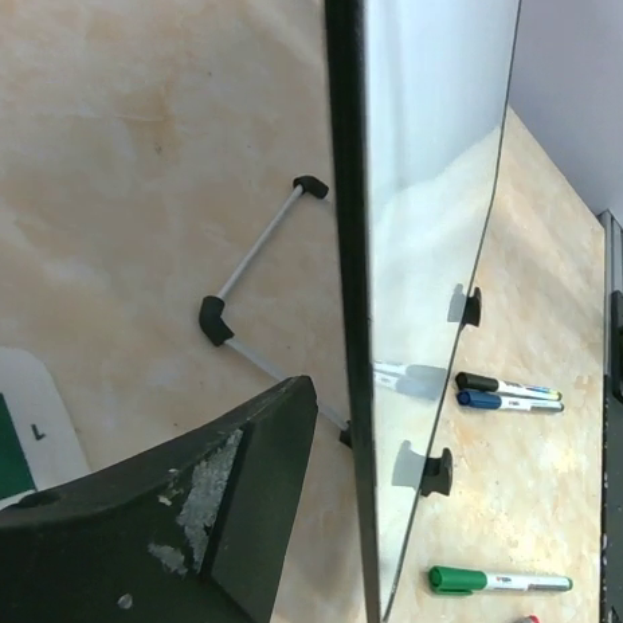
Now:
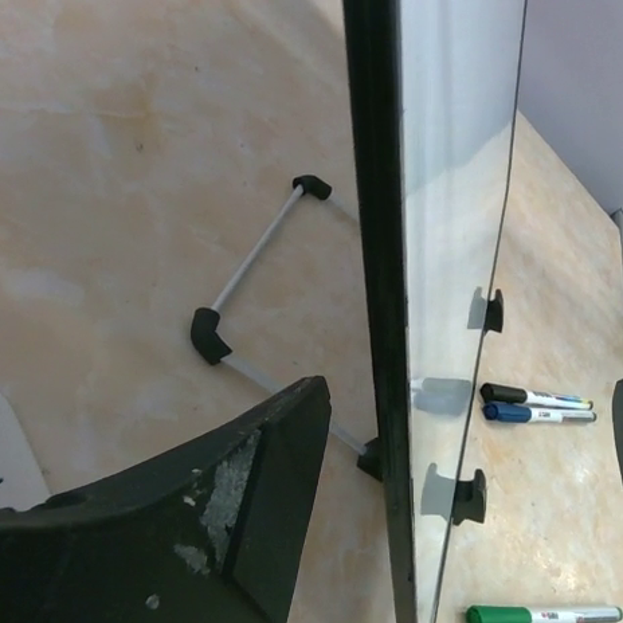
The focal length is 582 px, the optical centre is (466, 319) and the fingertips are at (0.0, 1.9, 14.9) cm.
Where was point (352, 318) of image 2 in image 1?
[339, 309]
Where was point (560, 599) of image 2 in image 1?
[516, 567]
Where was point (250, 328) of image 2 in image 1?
[250, 315]
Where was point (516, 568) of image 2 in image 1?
[477, 537]
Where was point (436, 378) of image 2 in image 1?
[418, 365]
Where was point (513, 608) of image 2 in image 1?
[471, 571]
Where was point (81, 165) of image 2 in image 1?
[108, 166]
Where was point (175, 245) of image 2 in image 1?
[187, 238]
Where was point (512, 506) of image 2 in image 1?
[477, 483]
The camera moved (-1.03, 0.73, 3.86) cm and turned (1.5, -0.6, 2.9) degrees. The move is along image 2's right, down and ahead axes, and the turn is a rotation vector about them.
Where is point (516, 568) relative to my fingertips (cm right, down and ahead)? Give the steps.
Match in image 1: (477, 537)
Lens distortion: small
Corrected for the turn = (477, 537) rotated by (-1.5, 0.6, -2.9) degrees = (495, 554)
Parallax in x = 495 − 516 = -21 px
Pixels from centre = 495 − 466 = 29 px
Depth = (focal length × move right − pixels from centre × move ahead) / parallax = (582 × (-1.03) − 29 × 3.86) / (-21) = (-599.46 − 111.94) / (-21) = -711.4 / (-21) = 33.9 cm
Right of the camera = (x − centre x) × depth / focal length = (516 − 466) × 33.9 / 582 = 2.9 cm
Down from the camera = (y − centre y) × depth / focal length = (568 − 319) × 33.9 / 582 = 14.5 cm
From the fingertips = (right, down, depth) − fingertips = (2.9, 14.5, 33.9) − (0.0, 1.9, 14.9) = (2.9, 12.6, 19.0) cm
Is that point where the fingertips would close? no
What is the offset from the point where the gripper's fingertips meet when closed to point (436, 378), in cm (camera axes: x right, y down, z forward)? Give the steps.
Match in image 1: (418, 365)
Lens distortion: small
Corrected for the turn = (418, 365) rotated by (-1.5, 0.6, -2.9) degrees = (427, 383)
Parallax in x = 427 − 436 = -9 px, too small to triangulate
Depth ≈ 13.9 cm
Right of the camera = (x − centre x) × depth / focal length = (436 − 466) × 13.9 / 582 = -0.7 cm
Down from the camera = (y − centre y) × depth / focal length = (378 − 319) × 13.9 / 582 = 1.4 cm
From the fingertips = (right, down, depth) − fingertips = (-0.7, 1.4, 13.9) − (0.0, 1.9, 14.9) = (-0.7, -0.5, -1.0) cm
Is that point where the fingertips would close? maybe
